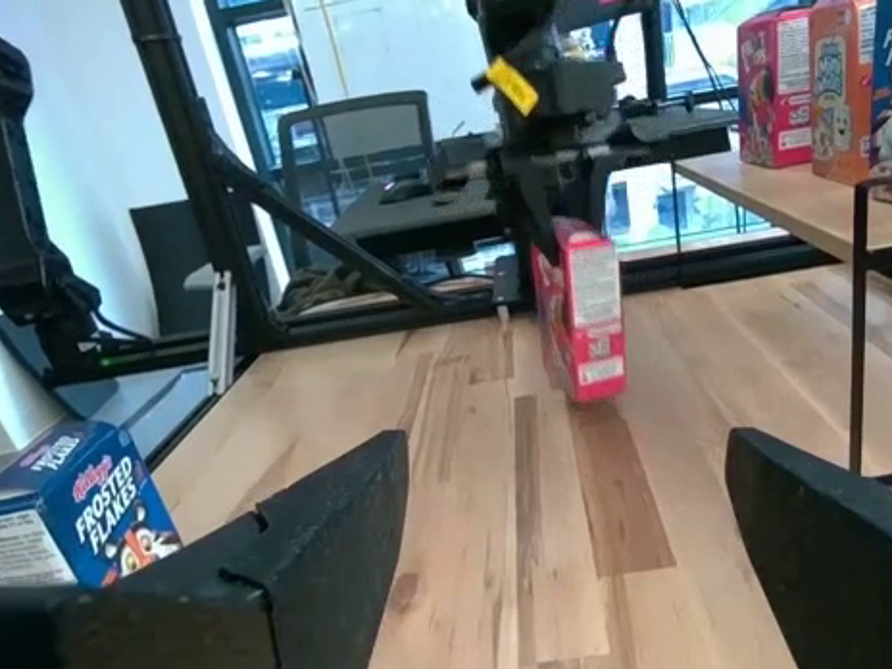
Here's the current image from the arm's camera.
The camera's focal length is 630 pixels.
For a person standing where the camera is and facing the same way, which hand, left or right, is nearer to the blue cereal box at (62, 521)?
left
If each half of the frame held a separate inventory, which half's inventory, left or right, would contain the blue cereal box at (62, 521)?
left
